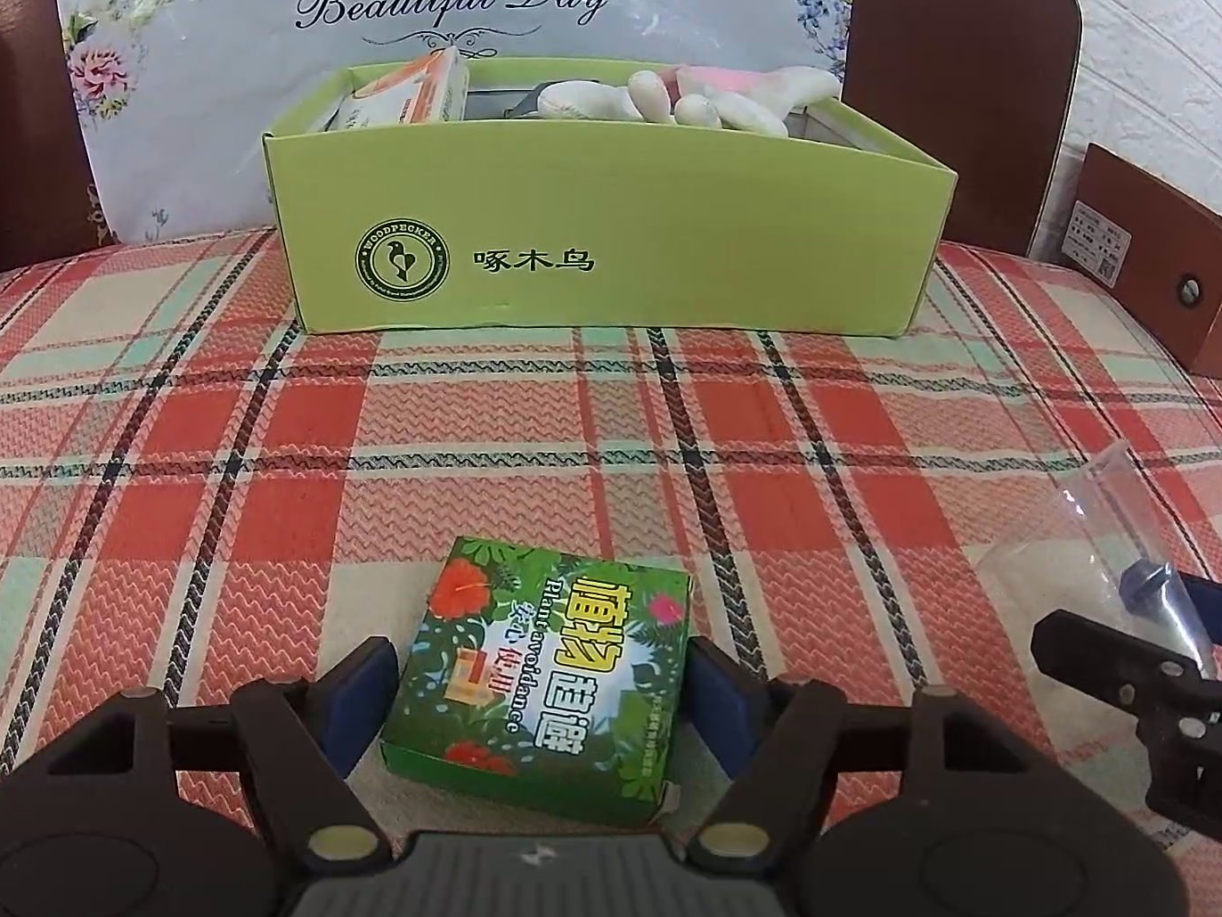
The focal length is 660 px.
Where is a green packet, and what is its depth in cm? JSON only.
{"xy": [543, 675], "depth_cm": 12.9}
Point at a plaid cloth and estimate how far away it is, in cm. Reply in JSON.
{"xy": [118, 478], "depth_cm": 20.3}
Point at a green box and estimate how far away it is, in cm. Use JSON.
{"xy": [429, 225], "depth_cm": 23.0}
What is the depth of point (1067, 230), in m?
0.400
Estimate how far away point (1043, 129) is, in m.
0.331
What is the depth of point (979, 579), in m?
0.183
